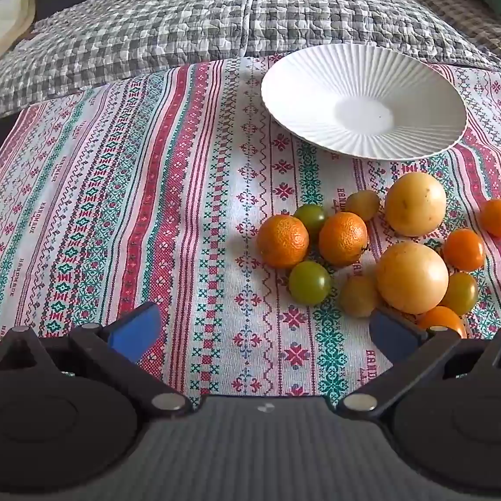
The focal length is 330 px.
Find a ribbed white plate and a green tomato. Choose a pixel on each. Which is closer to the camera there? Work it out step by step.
Ribbed white plate: pixel (356, 100), depth ≈ 33.3 cm
Green tomato: pixel (310, 281), depth ≈ 20.9 cm
Compare the depths: 20.9 < 33.3
Closer to the camera: green tomato
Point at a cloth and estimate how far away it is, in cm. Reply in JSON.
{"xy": [123, 194], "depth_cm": 28.8}
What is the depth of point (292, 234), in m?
0.218
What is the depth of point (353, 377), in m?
0.187
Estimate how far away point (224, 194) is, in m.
0.269
